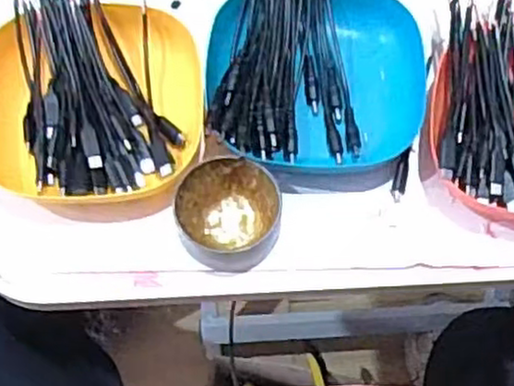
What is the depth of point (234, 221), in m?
0.418
